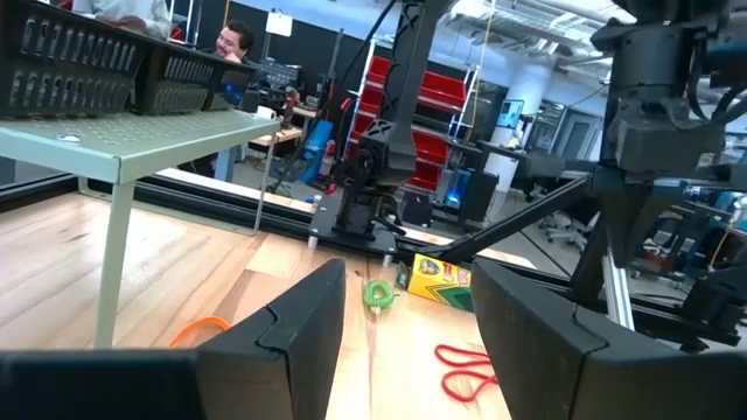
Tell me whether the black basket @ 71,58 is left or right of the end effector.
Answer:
left
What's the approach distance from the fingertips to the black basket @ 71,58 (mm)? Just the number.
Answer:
105
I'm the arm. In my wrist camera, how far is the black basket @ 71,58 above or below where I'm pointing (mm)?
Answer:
up: 64
